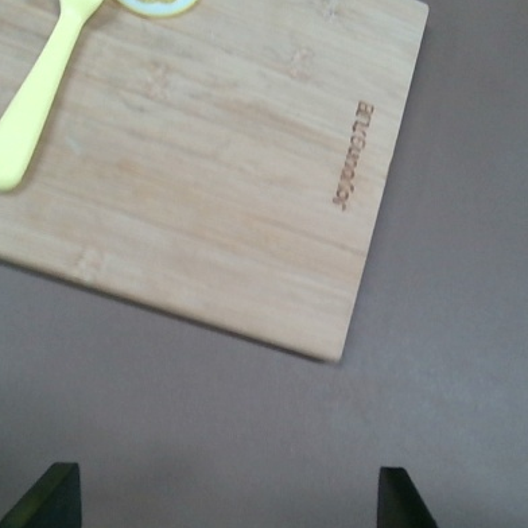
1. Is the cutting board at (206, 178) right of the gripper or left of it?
Left, I think.
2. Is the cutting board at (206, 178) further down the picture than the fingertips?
No.
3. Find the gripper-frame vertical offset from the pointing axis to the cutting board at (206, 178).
The gripper should go 11.7 cm up.
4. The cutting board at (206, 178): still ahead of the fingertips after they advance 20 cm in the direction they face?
no
